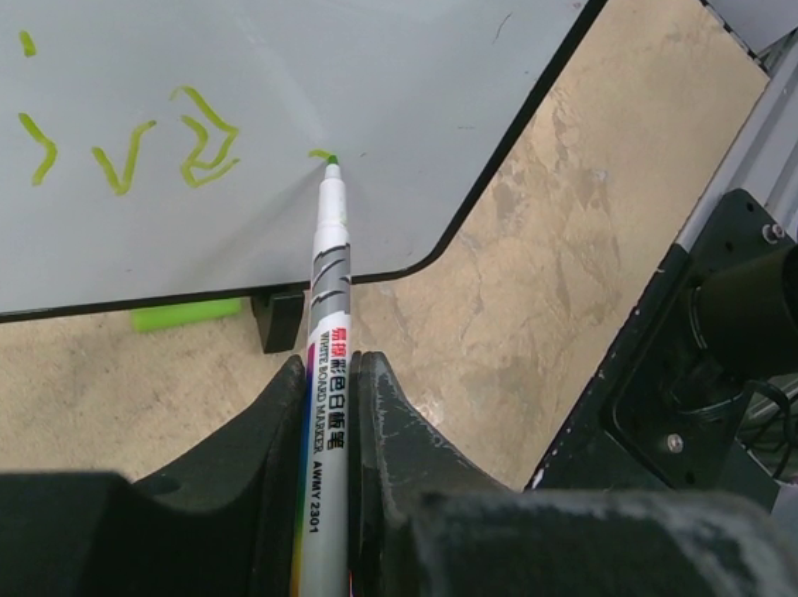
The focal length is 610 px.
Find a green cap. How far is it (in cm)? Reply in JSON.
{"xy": [187, 312], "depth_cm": 24.4}
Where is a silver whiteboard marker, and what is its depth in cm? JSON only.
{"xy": [331, 280], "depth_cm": 14.9}
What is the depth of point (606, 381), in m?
0.313
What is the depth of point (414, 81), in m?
0.172
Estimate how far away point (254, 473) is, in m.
0.074
